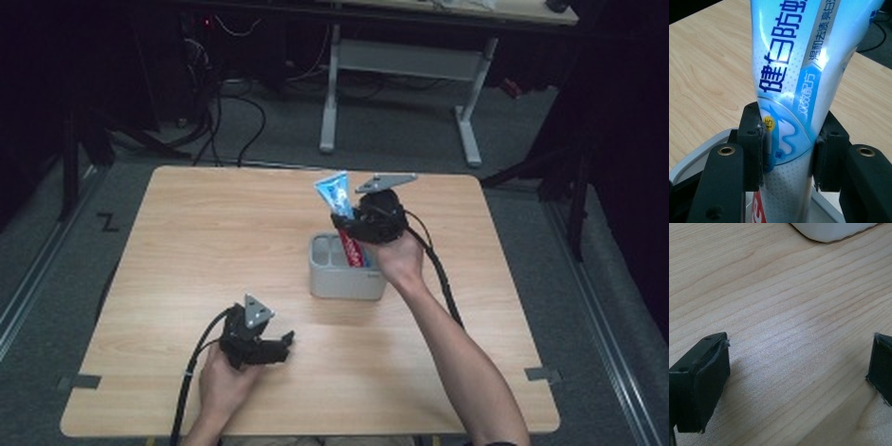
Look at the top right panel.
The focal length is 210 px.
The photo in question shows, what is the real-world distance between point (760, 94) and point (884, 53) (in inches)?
60.38

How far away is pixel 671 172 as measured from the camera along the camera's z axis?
0.133 m

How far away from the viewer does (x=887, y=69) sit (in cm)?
36.1

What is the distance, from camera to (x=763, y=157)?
0.274 ft

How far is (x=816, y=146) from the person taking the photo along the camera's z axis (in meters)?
0.084

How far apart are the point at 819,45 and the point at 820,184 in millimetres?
53

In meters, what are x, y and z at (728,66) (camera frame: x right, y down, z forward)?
(-0.092, -0.080, 0.358)

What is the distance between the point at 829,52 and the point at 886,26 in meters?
1.795

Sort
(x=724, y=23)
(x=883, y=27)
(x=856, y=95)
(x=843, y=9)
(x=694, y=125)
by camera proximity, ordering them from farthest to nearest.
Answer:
(x=883, y=27) → (x=724, y=23) → (x=856, y=95) → (x=694, y=125) → (x=843, y=9)

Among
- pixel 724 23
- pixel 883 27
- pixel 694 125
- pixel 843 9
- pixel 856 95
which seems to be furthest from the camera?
pixel 883 27

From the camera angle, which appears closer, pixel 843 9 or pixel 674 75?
pixel 843 9

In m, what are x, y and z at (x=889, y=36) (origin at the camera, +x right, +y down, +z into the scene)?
(0.771, -0.532, 1.505)

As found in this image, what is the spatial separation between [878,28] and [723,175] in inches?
70.02

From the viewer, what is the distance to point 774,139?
0.267 feet

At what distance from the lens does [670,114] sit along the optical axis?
297 mm

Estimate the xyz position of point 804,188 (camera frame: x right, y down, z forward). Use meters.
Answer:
(0.010, 0.031, 0.085)

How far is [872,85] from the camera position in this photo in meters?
0.339

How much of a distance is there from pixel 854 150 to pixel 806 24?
0.048 m

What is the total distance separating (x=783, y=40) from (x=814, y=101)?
0.98 inches

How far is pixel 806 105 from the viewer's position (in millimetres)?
78

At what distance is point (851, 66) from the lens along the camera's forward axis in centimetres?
36.3

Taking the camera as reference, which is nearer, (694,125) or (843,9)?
(843,9)

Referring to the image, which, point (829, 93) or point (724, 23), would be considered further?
point (724, 23)
